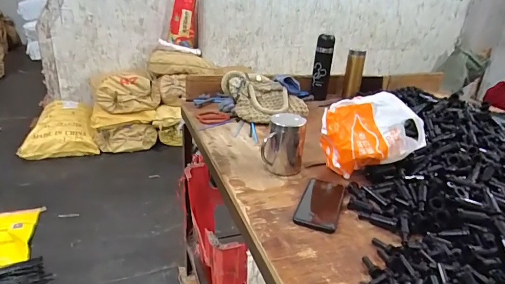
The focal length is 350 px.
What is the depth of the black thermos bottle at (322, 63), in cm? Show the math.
Opposite edges: (327, 34), (317, 100)
Actual span ≈ 24.2 cm
Apparent span = √((327 − 317)² + (100 − 34)²) = 67 px
Depth = focal length × actual span ÷ apparent span = 350 × 24.2 ÷ 67 = 126.4 cm
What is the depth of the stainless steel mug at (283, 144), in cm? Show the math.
Opposite edges: (283, 112), (283, 176)
Actual span ≈ 13.9 cm
Apparent span = 176 − 112 = 64 px
Depth = focal length × actual span ÷ apparent span = 350 × 13.9 ÷ 64 = 76.0 cm
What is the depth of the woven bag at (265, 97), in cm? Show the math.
Opposite edges: (223, 93), (307, 106)
Actual span ≈ 26.5 cm
Apparent span = √((307 − 223)² + (106 − 93)²) = 85 px
Depth = focal length × actual span ÷ apparent span = 350 × 26.5 ÷ 85 = 109.1 cm
